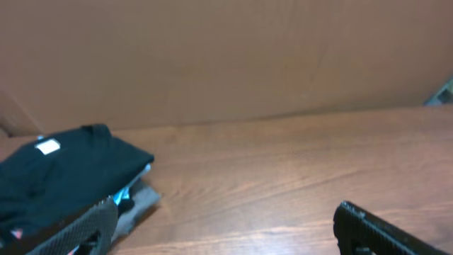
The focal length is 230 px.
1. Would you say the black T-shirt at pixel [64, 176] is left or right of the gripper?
left
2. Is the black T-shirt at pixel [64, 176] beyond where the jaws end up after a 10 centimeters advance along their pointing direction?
yep
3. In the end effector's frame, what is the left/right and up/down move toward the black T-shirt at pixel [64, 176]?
27.8 centimeters to the left, then 17.3 centimeters down
